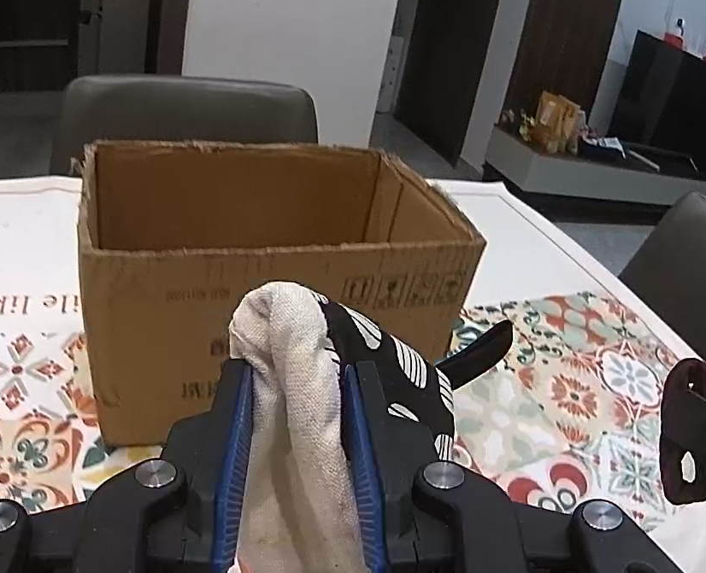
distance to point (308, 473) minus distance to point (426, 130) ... -3.26 m
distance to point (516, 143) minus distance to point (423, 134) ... -0.94 m
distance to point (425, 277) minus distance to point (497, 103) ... -2.36 m
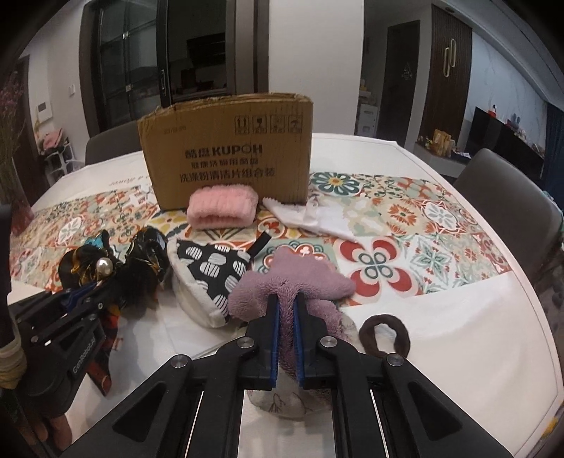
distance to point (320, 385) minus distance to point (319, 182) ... -0.31 m
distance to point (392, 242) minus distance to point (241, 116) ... 0.04 m
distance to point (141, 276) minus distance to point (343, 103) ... -1.02 m
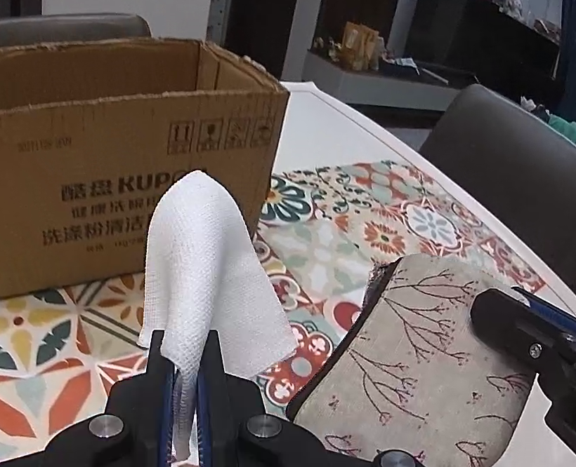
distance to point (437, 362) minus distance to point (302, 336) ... -0.17 m
